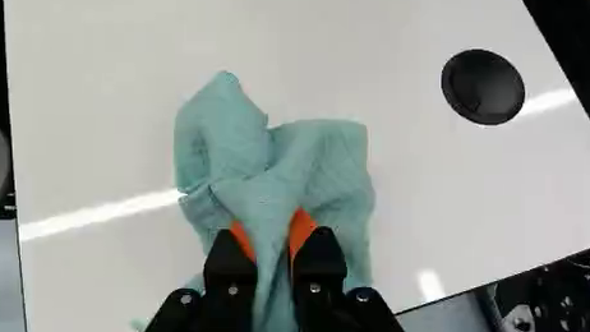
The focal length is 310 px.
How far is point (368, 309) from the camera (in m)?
0.12
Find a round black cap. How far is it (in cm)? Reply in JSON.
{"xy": [483, 86], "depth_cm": 32.7}
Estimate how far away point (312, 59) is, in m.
0.34
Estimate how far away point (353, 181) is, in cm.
17.3
